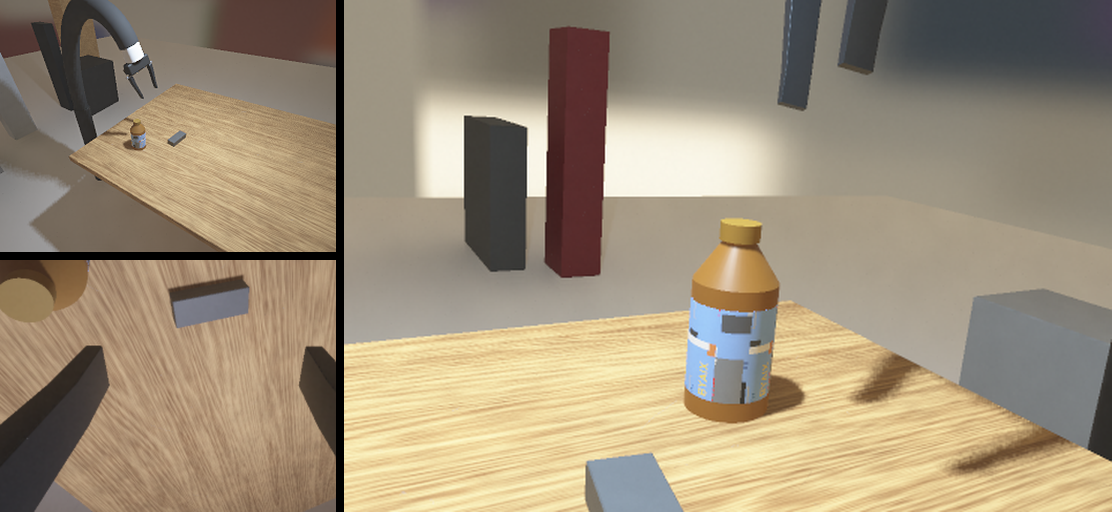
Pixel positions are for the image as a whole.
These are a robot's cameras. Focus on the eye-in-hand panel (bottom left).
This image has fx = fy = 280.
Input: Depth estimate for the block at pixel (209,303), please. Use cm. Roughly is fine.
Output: Maybe 33 cm.
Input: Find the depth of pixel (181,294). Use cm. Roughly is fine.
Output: The camera is 33 cm from pixel (181,294).
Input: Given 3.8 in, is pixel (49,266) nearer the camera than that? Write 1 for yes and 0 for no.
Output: 0
